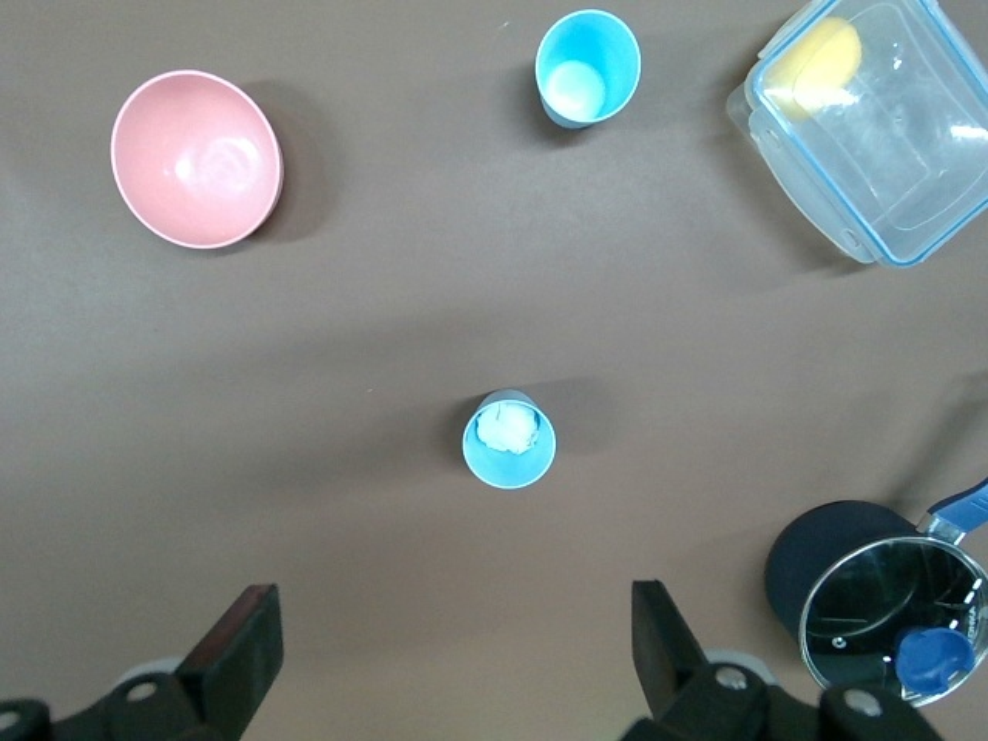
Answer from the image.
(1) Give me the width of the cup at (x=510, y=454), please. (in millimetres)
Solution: 83mm.
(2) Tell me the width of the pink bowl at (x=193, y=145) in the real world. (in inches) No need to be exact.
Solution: 5in.
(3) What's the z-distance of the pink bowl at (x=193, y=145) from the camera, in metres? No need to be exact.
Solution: 0.51m.
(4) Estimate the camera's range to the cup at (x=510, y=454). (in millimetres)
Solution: 560mm.
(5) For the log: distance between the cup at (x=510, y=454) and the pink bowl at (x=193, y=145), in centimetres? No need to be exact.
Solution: 39cm.
